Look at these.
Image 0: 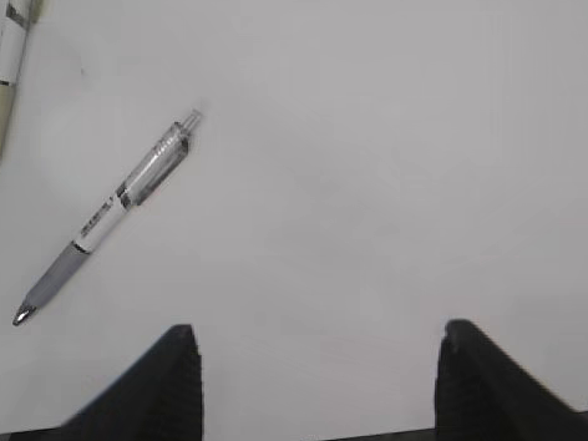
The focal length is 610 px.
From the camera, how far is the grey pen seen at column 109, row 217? Around 0.332 m
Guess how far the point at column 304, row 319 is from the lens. Around 0.342 m
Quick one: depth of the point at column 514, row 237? Around 0.337 m
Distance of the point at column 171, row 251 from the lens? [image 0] Around 0.341 m
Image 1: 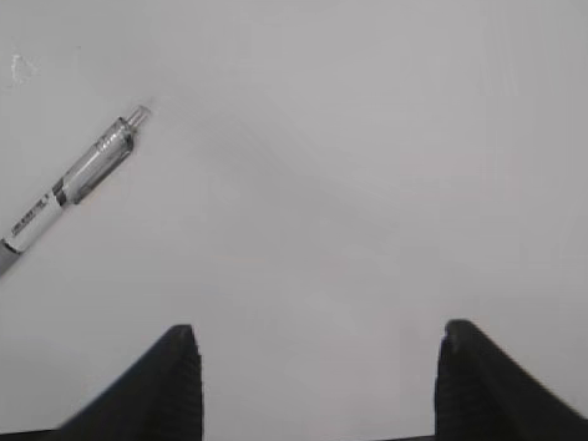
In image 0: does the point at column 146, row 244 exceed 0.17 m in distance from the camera Yes
